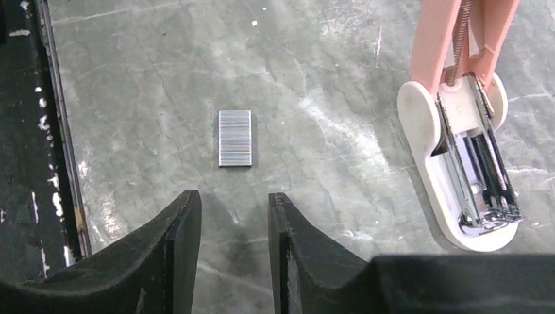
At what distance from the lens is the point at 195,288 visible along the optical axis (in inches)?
5.82

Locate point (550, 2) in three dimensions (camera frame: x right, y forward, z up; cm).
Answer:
(11.5, 17.8, 6.5)

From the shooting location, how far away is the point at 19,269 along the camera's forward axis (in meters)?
0.143

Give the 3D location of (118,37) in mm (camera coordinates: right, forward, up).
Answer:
(-65, 161, 49)

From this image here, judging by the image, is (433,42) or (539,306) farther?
(433,42)

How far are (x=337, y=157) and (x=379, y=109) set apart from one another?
2.6cm

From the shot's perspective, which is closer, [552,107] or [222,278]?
[222,278]

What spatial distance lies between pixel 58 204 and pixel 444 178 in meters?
0.142

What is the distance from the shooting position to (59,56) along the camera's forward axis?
0.158 meters

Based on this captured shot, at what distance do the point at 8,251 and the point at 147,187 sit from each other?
55 millimetres

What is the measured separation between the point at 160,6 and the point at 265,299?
0.123m

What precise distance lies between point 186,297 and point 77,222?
6.1cm

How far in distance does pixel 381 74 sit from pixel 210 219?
8.9cm

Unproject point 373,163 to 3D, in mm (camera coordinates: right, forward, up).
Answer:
(36, 160, -3)

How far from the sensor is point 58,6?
0.531 feet

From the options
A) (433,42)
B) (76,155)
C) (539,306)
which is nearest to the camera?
(539,306)

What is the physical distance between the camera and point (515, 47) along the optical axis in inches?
6.83

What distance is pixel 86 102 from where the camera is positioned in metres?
0.156

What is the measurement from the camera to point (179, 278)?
104mm

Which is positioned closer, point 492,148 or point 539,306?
point 539,306

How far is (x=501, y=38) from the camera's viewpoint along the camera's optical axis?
130 millimetres

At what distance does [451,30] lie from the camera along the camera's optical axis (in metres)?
0.122

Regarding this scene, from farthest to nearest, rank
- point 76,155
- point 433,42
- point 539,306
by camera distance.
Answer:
point 76,155 > point 433,42 > point 539,306
